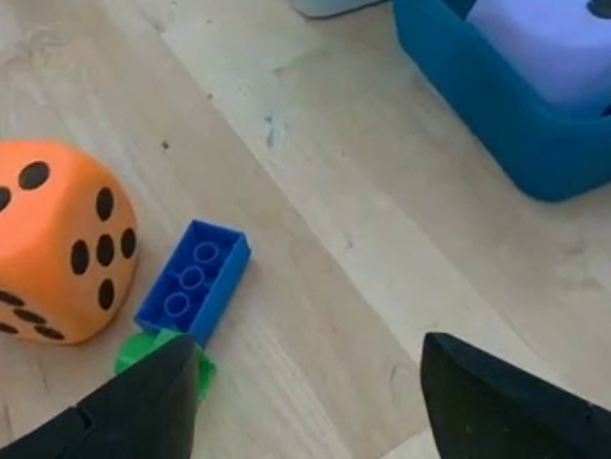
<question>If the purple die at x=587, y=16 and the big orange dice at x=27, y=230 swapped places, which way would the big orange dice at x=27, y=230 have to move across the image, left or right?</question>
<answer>right</answer>
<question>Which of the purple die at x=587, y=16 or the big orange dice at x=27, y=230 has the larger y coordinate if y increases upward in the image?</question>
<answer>the purple die</answer>
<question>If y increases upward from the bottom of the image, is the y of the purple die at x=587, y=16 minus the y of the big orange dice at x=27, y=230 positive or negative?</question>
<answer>positive</answer>
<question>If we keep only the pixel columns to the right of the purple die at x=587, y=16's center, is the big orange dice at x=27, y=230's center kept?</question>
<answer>no</answer>
